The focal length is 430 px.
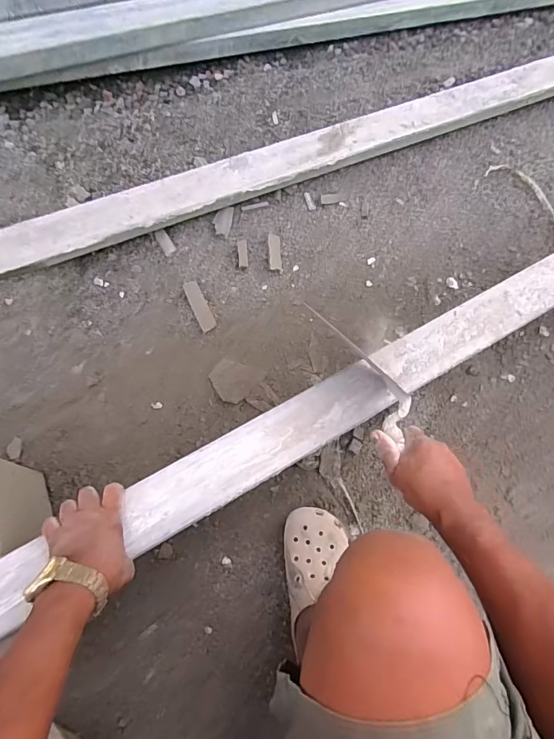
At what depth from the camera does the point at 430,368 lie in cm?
63.6

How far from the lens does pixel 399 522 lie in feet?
2.417

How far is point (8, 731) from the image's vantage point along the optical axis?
296 mm

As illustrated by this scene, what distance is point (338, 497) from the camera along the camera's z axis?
2.472ft

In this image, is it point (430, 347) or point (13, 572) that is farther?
point (430, 347)

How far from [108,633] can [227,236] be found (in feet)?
2.458

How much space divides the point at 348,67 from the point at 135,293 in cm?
74.4

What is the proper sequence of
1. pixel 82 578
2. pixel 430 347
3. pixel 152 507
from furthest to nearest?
pixel 430 347, pixel 152 507, pixel 82 578

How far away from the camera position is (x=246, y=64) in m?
1.018

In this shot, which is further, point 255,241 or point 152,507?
point 255,241

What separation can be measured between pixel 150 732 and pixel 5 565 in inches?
14.52

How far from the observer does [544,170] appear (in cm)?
107.2

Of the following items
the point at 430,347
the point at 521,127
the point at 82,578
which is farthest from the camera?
the point at 521,127

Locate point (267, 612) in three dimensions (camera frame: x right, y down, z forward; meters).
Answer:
(-0.016, 0.395, 0.691)

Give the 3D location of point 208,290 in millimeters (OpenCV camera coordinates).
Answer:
(-140, -161, 865)

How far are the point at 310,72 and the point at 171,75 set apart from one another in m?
0.324

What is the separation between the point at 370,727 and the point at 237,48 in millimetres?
1221

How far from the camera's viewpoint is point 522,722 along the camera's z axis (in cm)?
29.6

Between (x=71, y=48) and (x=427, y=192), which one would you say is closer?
(x=71, y=48)

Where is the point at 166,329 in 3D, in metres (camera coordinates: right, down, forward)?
(-0.216, -0.079, 0.834)

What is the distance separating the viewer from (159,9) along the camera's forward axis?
88.9 cm

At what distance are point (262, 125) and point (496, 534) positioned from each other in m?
0.925

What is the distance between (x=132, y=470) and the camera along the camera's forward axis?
75.0 centimetres
